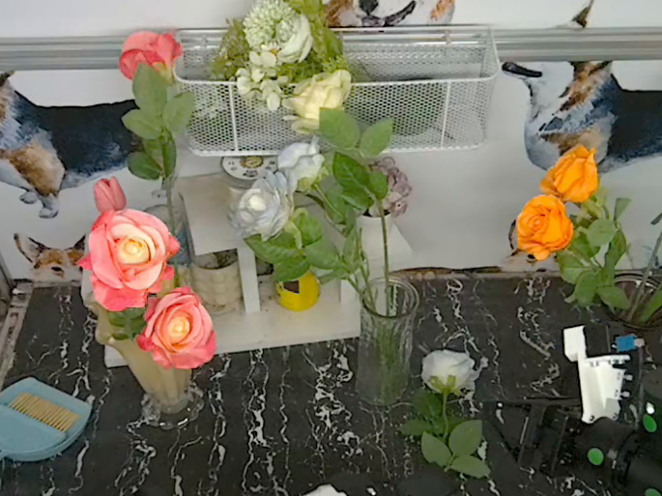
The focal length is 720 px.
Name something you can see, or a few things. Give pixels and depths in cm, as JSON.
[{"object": "woven small jar", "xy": [216, 276], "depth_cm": 113.6}, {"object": "purple glass vase", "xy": [635, 302], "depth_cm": 95.0}, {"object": "yellow fluted vase", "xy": [170, 401], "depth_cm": 104.0}, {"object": "teal dustpan with brush", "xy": [28, 420], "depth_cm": 104.6}, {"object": "clear glass cylinder vase", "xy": [387, 311], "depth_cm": 99.9}]
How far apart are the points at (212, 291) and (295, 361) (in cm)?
17.5
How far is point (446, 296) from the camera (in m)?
1.23
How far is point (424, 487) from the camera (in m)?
0.70
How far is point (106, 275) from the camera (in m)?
0.61
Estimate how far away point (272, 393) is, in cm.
109.6
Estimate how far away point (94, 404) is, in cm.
108.3
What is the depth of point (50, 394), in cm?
109.3
